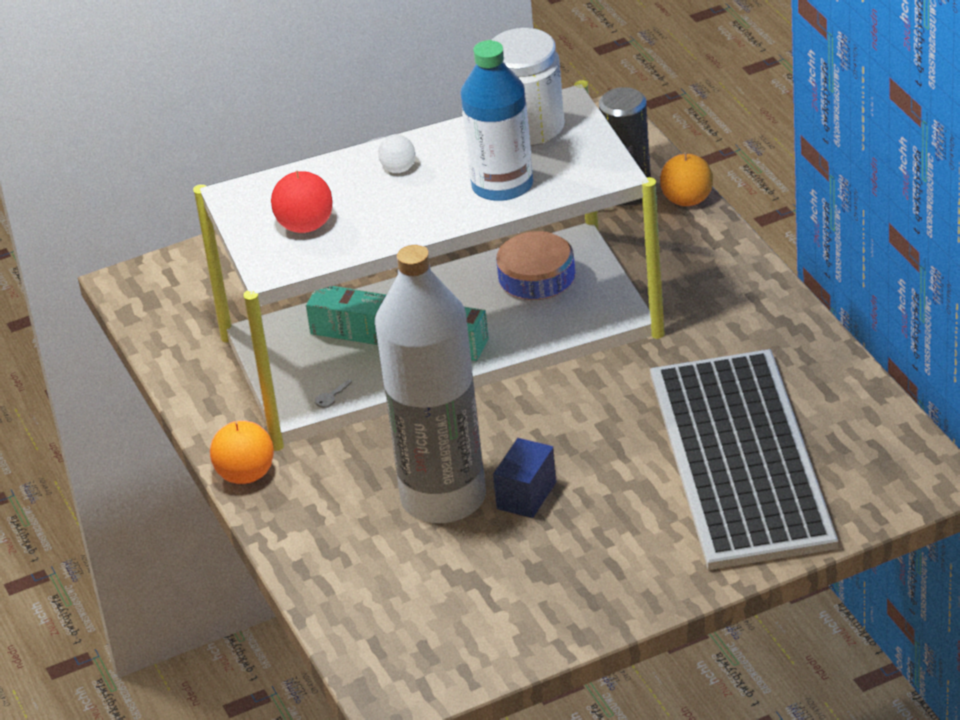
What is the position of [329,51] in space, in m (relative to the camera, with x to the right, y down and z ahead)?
(-0.187, -0.383, 3.647)

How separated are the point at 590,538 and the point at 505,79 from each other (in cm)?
46.8

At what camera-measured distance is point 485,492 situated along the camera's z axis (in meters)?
2.987

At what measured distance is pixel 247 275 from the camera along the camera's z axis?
9.726 feet

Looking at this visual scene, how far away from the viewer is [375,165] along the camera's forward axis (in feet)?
10.138

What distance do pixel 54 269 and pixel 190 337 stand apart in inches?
19.20

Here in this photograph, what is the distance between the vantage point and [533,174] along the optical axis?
120.23 inches

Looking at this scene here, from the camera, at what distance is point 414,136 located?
312.4 centimetres

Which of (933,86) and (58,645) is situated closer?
(933,86)

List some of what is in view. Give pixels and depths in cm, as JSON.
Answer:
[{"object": "key", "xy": [329, 397], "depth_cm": 309.2}, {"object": "bottle", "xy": [496, 127], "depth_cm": 296.3}]

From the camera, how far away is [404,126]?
3765mm

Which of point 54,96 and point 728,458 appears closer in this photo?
point 728,458

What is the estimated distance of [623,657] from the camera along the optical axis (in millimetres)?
2813

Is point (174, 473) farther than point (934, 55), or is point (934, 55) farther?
point (174, 473)

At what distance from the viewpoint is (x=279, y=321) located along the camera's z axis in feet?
10.508

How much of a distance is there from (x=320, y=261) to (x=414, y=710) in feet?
1.597

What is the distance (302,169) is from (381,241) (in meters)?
0.160

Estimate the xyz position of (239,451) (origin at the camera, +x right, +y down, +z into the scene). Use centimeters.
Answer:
(-24.5, 9.3, 299.2)
